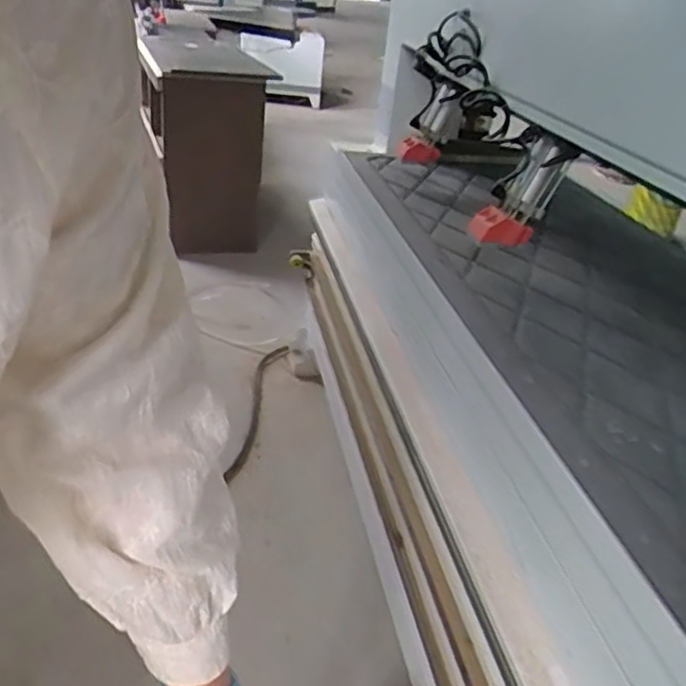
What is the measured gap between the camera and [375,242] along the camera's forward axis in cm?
145.7

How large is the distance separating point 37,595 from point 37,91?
135.7cm

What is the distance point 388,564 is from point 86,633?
1.951ft

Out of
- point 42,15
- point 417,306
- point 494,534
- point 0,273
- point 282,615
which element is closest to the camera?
point 42,15

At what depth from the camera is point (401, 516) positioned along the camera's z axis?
1136mm

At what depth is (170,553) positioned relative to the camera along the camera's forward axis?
39.0cm

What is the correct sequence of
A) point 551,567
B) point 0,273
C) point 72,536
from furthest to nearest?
point 551,567 → point 72,536 → point 0,273

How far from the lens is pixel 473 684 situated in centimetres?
83.8

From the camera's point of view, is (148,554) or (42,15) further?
(148,554)

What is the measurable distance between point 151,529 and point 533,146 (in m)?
0.889

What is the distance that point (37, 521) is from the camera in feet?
1.221

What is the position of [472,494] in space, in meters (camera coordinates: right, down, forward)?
(0.174, 0.204, 0.897)

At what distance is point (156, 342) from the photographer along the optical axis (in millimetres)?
333

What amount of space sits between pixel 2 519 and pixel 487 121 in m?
1.563

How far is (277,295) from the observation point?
2.593 meters

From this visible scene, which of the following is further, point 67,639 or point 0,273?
point 67,639

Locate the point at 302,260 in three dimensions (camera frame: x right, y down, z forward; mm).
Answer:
(-128, -263, 2116)

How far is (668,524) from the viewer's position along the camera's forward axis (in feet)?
2.138

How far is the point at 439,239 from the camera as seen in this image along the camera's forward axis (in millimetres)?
1306

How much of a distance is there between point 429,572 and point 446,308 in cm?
40.0

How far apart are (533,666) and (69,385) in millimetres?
629

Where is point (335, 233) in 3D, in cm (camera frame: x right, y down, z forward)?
(-1.9, -30.0, 182.7)

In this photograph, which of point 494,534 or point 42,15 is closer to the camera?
point 42,15
